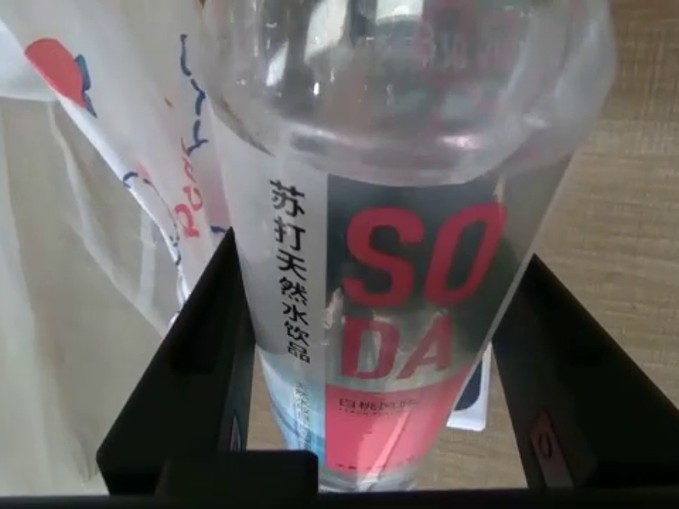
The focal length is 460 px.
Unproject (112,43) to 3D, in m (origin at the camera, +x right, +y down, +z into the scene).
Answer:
(-0.087, -0.081, 0.173)

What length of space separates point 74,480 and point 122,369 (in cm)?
8.0

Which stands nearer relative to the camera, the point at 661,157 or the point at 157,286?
the point at 661,157

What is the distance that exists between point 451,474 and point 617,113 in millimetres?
207

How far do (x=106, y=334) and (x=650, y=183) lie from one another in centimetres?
32.1

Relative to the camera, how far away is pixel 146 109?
18.5cm

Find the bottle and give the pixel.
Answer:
(403,242)

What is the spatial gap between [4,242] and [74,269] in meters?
0.04

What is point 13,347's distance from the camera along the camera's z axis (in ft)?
0.89

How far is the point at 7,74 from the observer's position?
0.25 metres

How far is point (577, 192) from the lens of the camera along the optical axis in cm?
23.4

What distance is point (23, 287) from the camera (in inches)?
10.81

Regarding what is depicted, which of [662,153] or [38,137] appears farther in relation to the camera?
[38,137]

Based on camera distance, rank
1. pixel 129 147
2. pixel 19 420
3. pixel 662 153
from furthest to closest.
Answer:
pixel 19 420 → pixel 662 153 → pixel 129 147

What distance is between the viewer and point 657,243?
8.92 inches

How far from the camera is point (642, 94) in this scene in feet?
0.74

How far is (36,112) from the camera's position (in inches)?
11.01

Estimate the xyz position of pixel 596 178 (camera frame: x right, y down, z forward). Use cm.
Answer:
(12.7, -3.8, 23.2)
